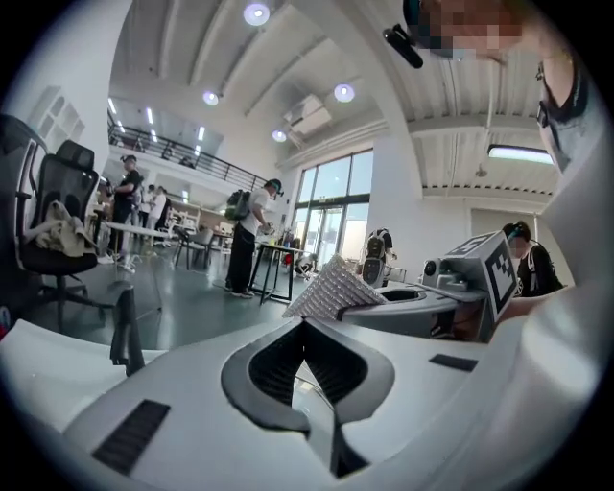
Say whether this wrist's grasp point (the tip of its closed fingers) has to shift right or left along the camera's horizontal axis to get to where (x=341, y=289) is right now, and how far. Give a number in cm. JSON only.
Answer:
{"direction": "right", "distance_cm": 2.7}

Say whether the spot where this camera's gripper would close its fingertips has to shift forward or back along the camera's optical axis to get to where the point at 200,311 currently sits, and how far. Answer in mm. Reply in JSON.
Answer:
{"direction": "forward", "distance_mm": 1018}

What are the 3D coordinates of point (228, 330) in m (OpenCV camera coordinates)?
(-0.614, 0.739, 1.012)

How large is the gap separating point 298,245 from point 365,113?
509.7 cm

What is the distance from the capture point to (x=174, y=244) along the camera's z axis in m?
3.474

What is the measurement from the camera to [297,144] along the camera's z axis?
543.3cm

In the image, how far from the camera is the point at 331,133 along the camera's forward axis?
447.5cm

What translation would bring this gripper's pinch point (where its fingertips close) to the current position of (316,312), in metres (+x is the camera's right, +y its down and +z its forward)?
(0.005, 0.014, 0.020)

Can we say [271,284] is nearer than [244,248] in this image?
No

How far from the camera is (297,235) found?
576.0cm

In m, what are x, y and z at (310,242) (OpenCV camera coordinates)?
(0.269, 0.026, 5.281)

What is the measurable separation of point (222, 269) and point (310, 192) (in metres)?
4.446

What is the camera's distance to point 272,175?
255.88 inches

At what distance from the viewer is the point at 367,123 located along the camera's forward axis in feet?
11.262

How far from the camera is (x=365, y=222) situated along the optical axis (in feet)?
12.772

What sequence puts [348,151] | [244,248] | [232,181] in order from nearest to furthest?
[244,248] < [348,151] < [232,181]

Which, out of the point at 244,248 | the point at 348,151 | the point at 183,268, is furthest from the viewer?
the point at 348,151

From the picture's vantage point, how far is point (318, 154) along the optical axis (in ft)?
17.038

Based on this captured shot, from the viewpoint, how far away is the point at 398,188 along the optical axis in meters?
3.090

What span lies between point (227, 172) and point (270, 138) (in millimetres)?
2573

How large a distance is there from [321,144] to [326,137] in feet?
1.152

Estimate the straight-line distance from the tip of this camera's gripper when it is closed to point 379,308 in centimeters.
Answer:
5.6

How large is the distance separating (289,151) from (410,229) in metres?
6.292

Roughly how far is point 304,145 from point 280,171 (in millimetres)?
1819

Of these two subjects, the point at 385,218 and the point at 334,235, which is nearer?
the point at 385,218

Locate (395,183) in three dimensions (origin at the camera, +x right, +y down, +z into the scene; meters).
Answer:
(2.344, -1.464, 3.154)

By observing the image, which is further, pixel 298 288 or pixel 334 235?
pixel 334 235
